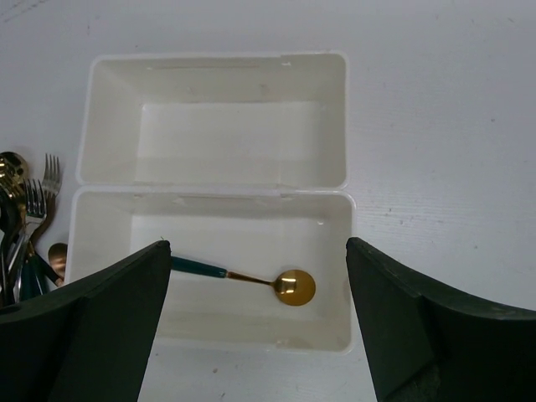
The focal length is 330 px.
Query: If sunlight bounced off a mirror at the gold spoon at (295, 286) and landed on the green handle at (179, 264), which way in the frame would the reflected light travel, left or right?
(1) right
(2) left
Result: 2
Query: A curtain drawn sideways across the camera's view hides the gold spoon at (295, 286) sooner than the green handle at (179, 264). Was it drawn from the right or left?
(1) left
(2) right
Result: 2
